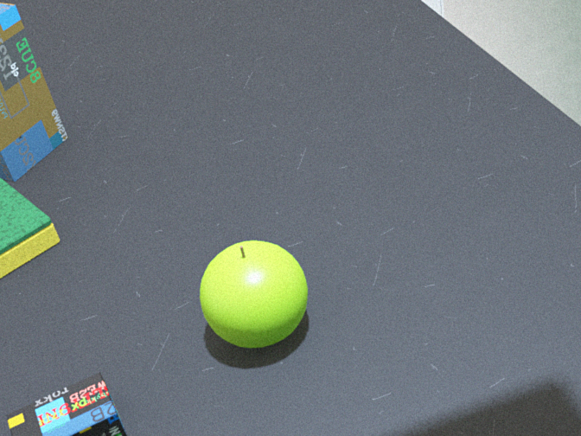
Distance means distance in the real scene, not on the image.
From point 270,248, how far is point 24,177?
0.377 metres

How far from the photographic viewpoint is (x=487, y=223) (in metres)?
0.696

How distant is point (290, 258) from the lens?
24.14 inches

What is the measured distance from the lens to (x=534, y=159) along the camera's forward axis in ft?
2.470

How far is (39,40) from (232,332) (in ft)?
2.295

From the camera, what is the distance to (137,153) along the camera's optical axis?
0.872m

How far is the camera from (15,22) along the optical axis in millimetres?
827

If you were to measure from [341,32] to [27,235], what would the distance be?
0.463 m

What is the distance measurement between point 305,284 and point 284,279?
0.027 metres

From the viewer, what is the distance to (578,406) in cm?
54.4

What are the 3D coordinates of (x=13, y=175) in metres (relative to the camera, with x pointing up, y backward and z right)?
(0.044, -0.864, -0.287)

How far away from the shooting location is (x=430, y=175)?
0.761 m

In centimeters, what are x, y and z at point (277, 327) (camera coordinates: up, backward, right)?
(-7.8, -59.5, -0.9)

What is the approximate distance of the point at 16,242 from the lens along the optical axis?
0.743 metres

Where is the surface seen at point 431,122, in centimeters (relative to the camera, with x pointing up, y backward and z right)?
(9.5, -82.6, 14.0)

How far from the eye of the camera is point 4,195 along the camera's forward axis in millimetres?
799
